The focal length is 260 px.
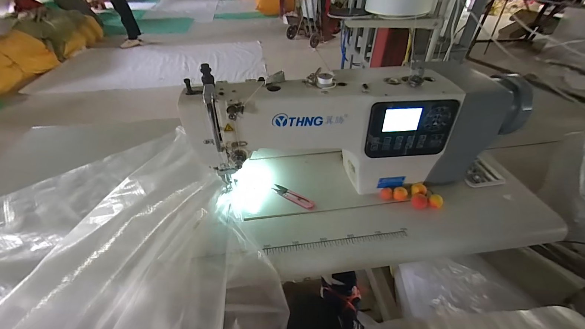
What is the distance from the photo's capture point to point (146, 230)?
1.406ft

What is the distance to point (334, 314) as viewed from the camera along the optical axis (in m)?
0.558

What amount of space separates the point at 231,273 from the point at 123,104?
2.154m

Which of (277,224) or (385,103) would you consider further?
(277,224)

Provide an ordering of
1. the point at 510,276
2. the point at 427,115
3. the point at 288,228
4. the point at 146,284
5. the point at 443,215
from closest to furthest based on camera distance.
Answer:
1. the point at 146,284
2. the point at 427,115
3. the point at 288,228
4. the point at 443,215
5. the point at 510,276

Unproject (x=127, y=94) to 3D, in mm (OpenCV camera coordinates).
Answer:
(-1307, -556, 2053)

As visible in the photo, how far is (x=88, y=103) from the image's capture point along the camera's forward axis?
1989 millimetres

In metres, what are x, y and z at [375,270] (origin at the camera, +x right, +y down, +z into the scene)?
(0.335, 0.429, 1.054)

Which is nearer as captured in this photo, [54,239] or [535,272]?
[54,239]

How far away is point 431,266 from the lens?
900mm

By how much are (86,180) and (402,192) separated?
0.674 metres

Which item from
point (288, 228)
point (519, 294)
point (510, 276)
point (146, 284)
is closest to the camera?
point (146, 284)

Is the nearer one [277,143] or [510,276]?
[277,143]

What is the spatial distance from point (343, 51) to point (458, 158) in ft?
5.296

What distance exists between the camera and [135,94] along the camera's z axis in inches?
81.36

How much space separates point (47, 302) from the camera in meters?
0.315

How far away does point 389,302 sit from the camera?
3.175 ft

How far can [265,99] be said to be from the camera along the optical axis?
405mm

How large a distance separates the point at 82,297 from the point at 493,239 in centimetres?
74.2

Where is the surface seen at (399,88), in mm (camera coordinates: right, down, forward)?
(172, -121, 417)

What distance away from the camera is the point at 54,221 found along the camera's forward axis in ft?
1.610

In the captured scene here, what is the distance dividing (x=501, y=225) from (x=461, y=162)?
0.513ft

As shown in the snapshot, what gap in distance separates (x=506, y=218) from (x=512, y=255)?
547 mm
